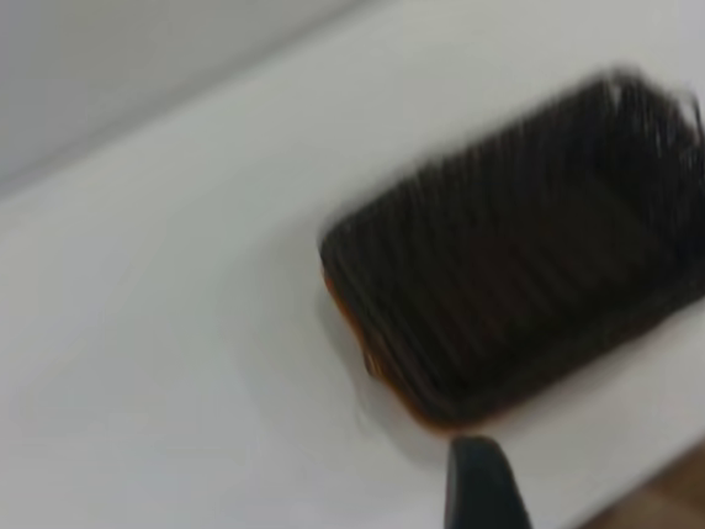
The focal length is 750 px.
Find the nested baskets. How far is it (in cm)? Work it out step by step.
Position in the image: (520, 259)
Edges: (481, 140), (600, 354)
Size in the image = sqrt((600 - 481)^2 + (354 - 140)^2) = 245 px
Actual size ≈ 18.9 cm
Distance = focal length * actual size / size in the image = 750 * 18.9 / 245 = 57.9 cm
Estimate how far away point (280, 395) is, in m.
0.640
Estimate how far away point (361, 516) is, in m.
0.600
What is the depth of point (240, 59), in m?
0.764
